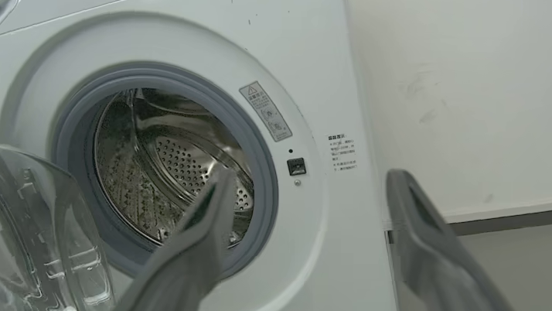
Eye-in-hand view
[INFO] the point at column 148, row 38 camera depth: 48.8 cm.
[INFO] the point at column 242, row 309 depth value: 59.4 cm.
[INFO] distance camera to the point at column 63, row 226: 42.0 cm.
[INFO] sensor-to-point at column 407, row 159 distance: 105.6 cm.
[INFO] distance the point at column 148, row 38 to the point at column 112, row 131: 22.7 cm.
